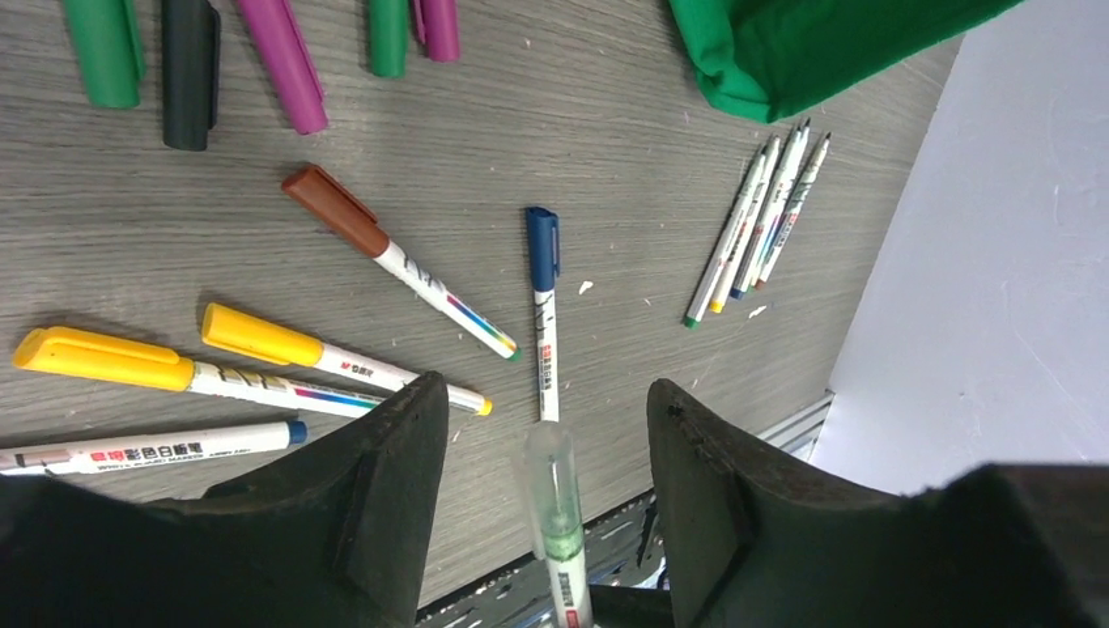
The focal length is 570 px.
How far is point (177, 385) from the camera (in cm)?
17.9
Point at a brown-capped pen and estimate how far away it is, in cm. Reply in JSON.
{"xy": [335, 208], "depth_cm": 19.2}
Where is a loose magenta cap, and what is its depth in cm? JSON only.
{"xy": [283, 64], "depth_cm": 16.5}
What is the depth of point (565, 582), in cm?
15.1
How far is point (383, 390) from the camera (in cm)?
24.6
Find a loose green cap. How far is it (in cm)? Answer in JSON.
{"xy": [105, 52], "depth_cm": 13.7}
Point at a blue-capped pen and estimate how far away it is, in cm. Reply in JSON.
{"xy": [542, 249], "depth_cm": 26.8}
